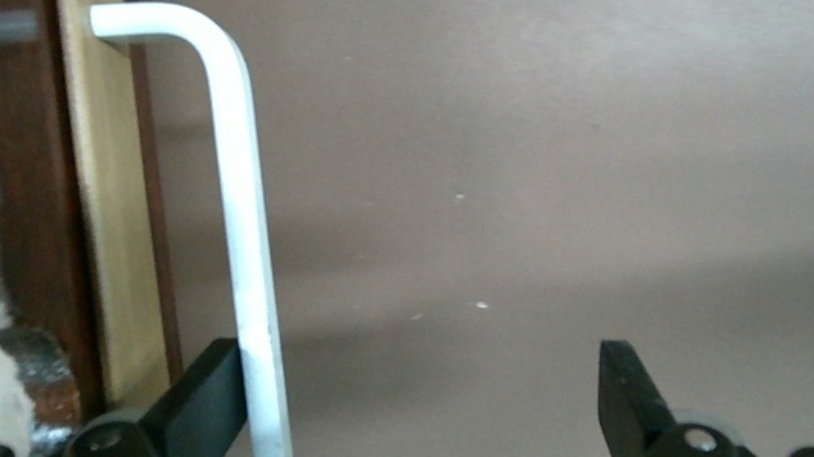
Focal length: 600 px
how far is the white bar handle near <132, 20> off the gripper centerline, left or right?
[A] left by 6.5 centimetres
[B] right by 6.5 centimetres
[A]

